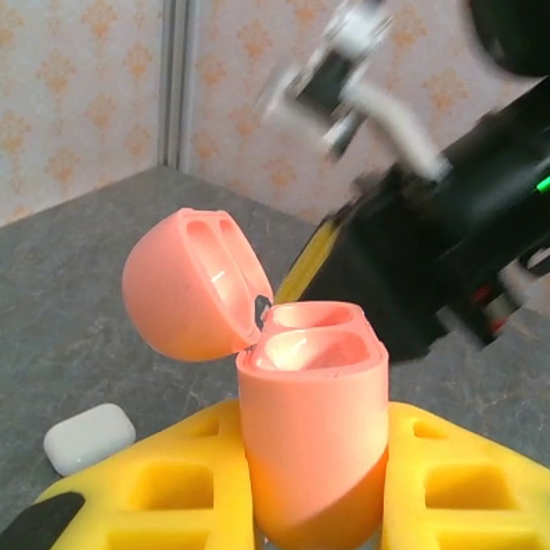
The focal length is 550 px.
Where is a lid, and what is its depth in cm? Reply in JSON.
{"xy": [198, 295], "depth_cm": 6.7}
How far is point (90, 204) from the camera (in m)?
0.726
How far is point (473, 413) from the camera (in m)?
0.508
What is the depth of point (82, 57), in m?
0.700
